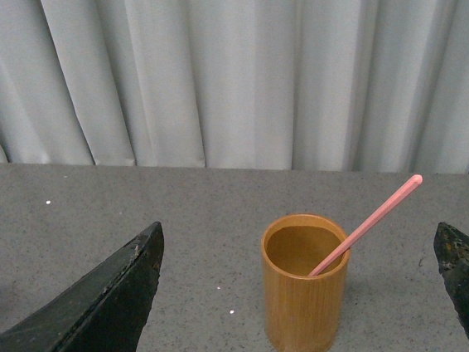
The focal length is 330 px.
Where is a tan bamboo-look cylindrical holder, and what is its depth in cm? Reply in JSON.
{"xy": [302, 304], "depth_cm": 29.1}
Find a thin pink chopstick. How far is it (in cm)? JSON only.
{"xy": [415, 181], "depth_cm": 24.6}
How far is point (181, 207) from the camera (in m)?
0.55
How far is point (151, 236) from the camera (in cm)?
8.9
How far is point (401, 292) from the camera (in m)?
0.41
